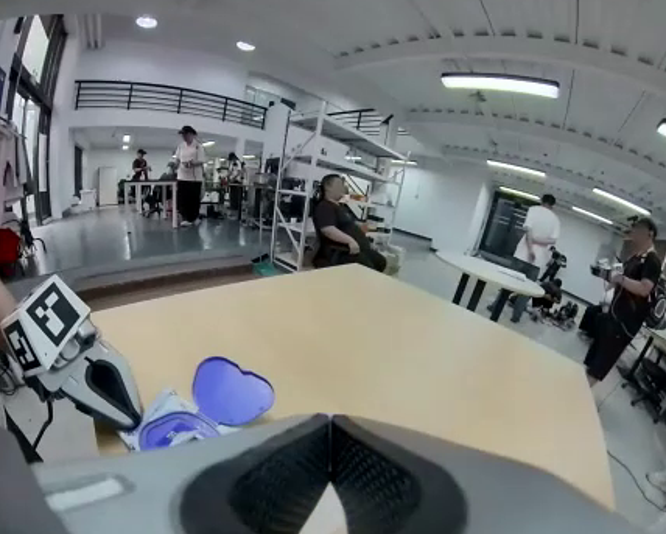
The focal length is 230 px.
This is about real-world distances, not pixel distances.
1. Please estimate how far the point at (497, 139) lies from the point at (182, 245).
Best guess: 5.90 metres.
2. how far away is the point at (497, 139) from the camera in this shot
It's 4.03 metres away.
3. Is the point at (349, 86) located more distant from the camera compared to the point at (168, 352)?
Yes.
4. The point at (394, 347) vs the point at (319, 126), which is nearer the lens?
The point at (394, 347) is nearer.
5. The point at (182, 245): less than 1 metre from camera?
No.
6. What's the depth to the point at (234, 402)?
I'd estimate 0.24 metres.
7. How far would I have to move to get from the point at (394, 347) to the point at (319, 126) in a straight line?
Approximately 2.55 metres.
